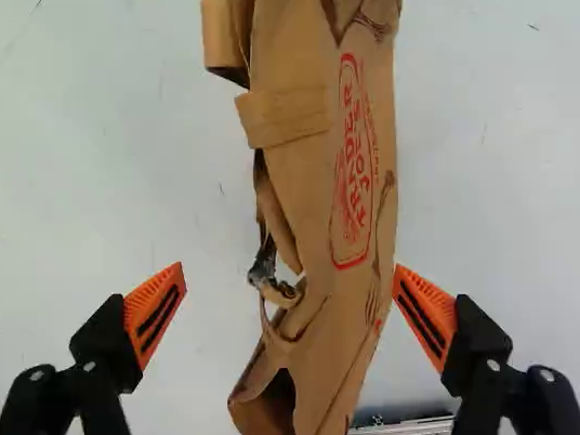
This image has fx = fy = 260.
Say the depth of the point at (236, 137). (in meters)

approximately 0.398 meters

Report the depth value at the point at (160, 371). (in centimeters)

approximately 57.8 centimeters

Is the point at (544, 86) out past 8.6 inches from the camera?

yep

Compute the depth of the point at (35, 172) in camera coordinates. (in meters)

approximately 0.433 meters

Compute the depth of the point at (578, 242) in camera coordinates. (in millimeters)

approximately 423 millimeters

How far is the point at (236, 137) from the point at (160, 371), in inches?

approximately 21.5 inches

